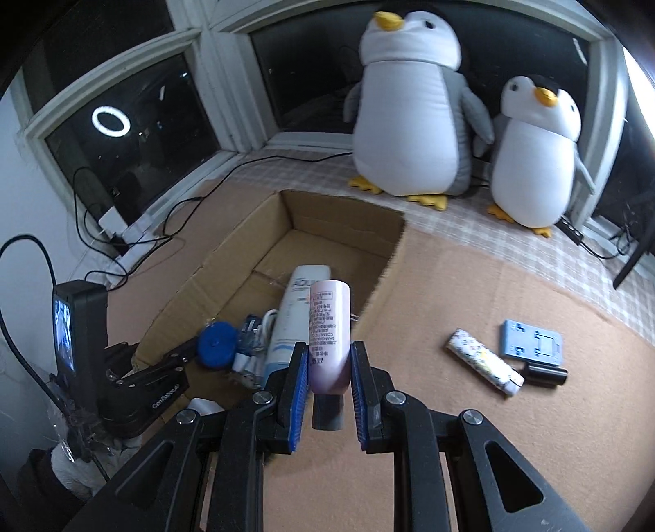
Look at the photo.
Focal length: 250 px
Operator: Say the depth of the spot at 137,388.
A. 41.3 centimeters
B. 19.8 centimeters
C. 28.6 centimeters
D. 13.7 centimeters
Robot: D
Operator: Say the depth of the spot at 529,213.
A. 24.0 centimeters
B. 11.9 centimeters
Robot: A
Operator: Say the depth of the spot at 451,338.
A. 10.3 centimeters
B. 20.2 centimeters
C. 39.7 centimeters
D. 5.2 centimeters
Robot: B
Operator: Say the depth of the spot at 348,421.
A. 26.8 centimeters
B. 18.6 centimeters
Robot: B
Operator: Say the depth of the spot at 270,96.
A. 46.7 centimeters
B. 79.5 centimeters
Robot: A
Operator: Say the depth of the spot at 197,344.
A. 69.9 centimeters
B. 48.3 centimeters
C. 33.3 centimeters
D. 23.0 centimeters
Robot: D
